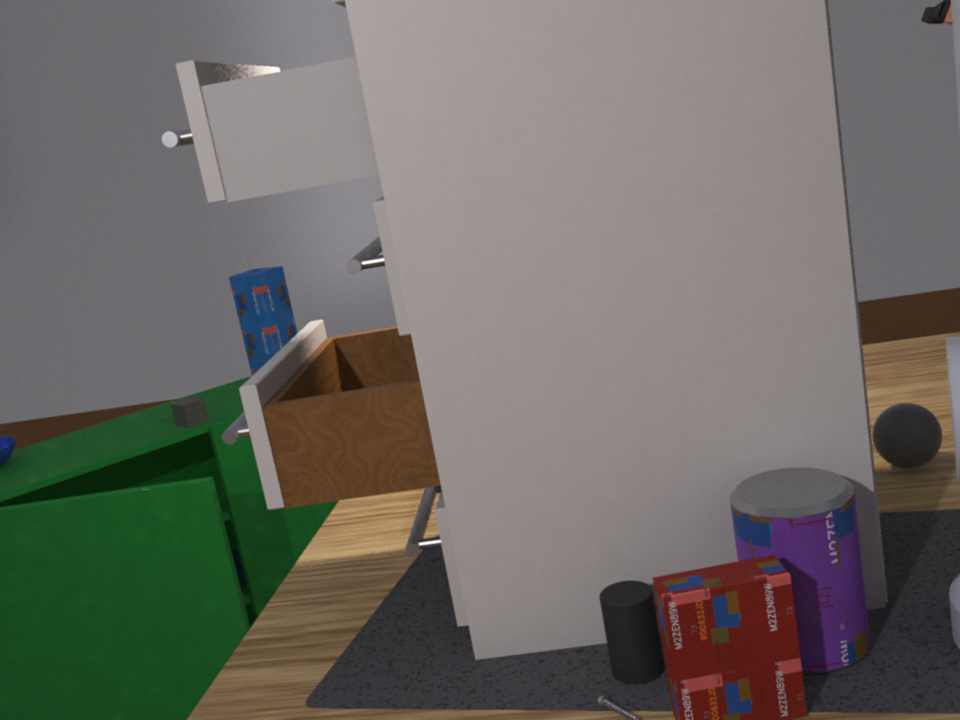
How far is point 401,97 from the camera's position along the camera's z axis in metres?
0.660

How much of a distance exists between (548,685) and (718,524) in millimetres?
153

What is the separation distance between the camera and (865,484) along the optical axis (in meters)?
0.699

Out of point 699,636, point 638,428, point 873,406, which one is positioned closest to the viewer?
point 699,636

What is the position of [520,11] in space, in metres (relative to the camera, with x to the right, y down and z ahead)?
(0.024, -0.208, 0.643)

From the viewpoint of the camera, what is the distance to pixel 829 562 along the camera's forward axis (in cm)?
63.5

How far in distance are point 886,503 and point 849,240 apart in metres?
0.300

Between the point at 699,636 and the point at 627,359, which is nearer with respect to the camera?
the point at 699,636

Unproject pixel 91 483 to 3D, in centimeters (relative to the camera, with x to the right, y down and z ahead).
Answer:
(-69.1, 22.0, 191.6)

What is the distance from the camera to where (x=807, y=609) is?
0.642m

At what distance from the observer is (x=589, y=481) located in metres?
0.711

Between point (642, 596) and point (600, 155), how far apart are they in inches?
10.84

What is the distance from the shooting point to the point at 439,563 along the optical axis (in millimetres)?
920

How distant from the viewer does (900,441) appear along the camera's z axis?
0.913 meters

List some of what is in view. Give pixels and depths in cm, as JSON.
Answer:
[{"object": "cylinder", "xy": [632, 632], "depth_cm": 67.2}, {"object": "ball", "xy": [907, 435], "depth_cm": 91.0}]

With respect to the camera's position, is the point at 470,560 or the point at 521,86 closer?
the point at 521,86

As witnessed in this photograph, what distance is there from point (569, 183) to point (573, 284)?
63 millimetres

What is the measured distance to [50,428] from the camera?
5.566 metres
